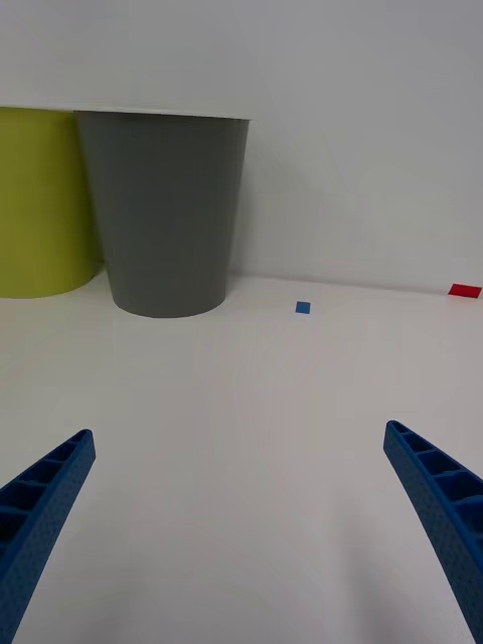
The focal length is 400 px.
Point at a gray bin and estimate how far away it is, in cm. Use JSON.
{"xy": [165, 208], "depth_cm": 42.7}
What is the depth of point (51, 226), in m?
0.502
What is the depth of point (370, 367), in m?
0.413
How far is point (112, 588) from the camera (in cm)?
20.6
